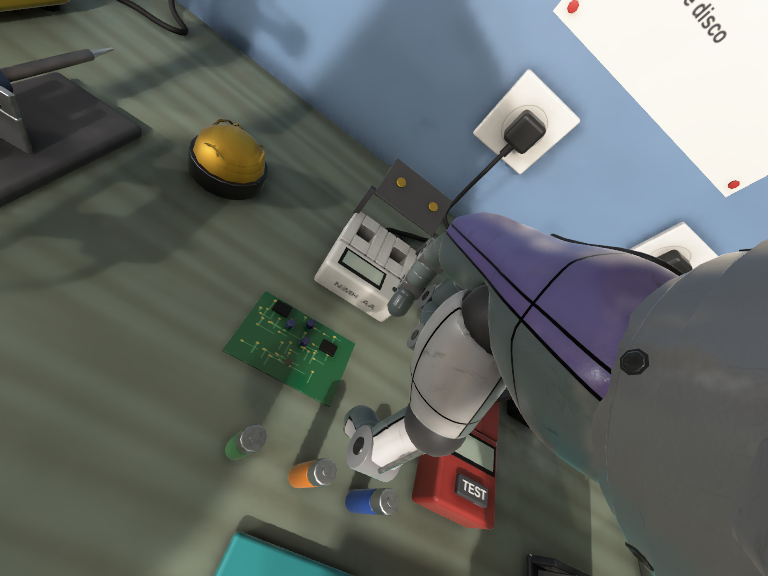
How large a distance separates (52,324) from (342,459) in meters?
0.20

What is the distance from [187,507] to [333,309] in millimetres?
168

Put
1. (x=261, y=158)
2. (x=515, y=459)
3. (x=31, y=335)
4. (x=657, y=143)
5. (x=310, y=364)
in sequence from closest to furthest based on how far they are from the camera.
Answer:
(x=31, y=335) → (x=310, y=364) → (x=261, y=158) → (x=515, y=459) → (x=657, y=143)

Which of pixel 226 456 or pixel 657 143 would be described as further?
pixel 657 143

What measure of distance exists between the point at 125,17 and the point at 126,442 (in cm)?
41.9

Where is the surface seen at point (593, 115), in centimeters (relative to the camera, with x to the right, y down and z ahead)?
(23.6, -19.4, 36.0)

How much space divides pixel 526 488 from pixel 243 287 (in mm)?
326

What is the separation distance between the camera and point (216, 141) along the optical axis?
0.26 metres

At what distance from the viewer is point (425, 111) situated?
404 mm

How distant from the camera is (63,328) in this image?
0.618 feet

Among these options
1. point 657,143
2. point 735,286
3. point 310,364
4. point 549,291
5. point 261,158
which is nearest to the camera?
point 735,286

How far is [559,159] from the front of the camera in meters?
0.40

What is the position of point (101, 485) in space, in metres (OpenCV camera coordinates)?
(-0.147, 0.103, 0.167)

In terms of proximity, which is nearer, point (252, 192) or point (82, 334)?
point (82, 334)

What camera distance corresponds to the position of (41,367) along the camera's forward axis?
176mm

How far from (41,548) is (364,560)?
17.1 cm

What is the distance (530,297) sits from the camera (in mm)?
70

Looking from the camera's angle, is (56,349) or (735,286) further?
(56,349)

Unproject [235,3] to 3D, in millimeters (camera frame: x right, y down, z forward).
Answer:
(-176, -337, 378)

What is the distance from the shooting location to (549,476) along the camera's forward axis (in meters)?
0.34

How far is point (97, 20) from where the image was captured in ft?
1.02

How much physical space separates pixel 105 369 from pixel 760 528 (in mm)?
257

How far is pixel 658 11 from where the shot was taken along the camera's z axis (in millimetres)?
291
